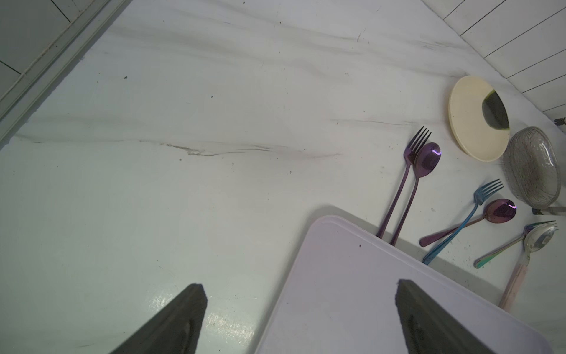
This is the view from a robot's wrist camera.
fingertips to the slim purple metal fork at column 407, row 172, forward component along the tool axis only? Report lengths in centimetres. A rough figure will do. Answer: 22
fingertips to the purple metal spoon at column 427, row 158, forward component along the tool axis only? Report lengths in centimetres. A rough figure will do. Answer: 23
fingertips to the blue metal fork at column 478, row 201, forward component along the tool axis only? Report lengths in centimetres. A rough figure will do. Answer: 23
State whether the blue metal fork at column 478, row 201 appears left or right of the gripper. Answer: right
By how much, and which way, is the slim purple metal fork at column 407, row 172 off to the side of the gripper? Report lengths in centimetres. A rough figure will do. Answer: 19 to the right
Determine the left-right offset of the purple metal spoon at column 427, row 158 from the fingertips. Report lengths in centimetres. A rough figure will do. Answer: 22 to the right
